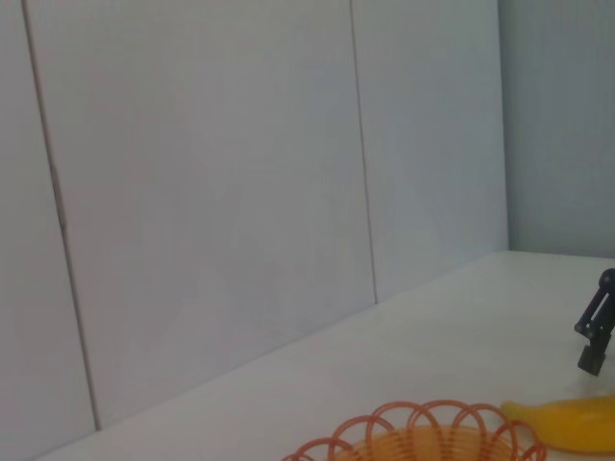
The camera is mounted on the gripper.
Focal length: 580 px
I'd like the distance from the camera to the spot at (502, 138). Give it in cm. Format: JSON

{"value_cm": 97.8}

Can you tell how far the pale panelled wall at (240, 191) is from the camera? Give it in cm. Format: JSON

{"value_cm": 59.1}

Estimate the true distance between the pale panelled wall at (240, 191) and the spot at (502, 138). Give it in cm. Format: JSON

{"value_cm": 56.5}

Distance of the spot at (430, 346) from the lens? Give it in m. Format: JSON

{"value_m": 0.613}

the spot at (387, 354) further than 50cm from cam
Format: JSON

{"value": true}

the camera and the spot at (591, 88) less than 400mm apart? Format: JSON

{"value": false}

